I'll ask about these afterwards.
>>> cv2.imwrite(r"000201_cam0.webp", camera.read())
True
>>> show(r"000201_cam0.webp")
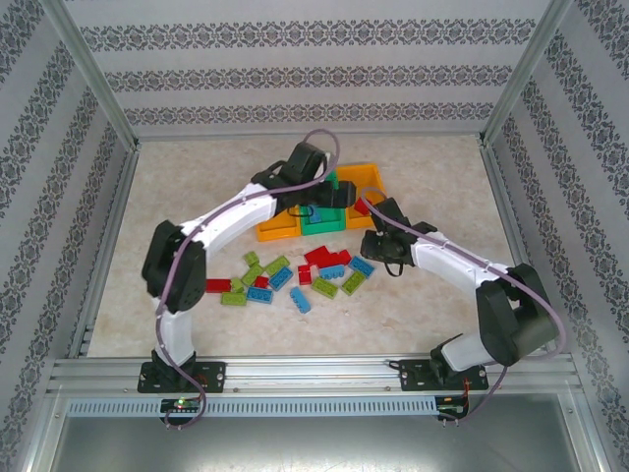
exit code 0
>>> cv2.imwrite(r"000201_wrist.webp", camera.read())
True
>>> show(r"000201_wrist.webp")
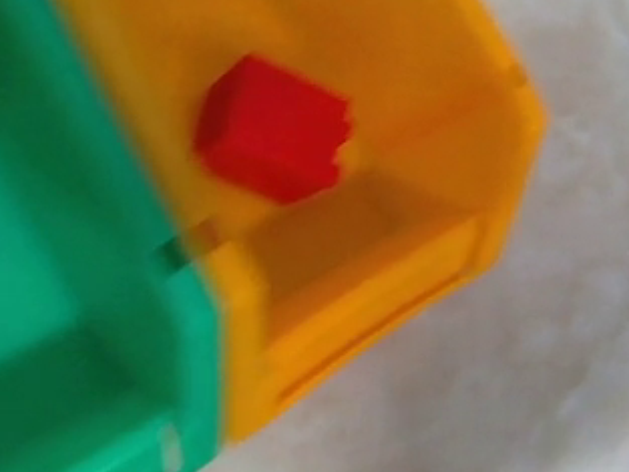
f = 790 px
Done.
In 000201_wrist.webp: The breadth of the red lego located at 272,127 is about 4.9 cm.
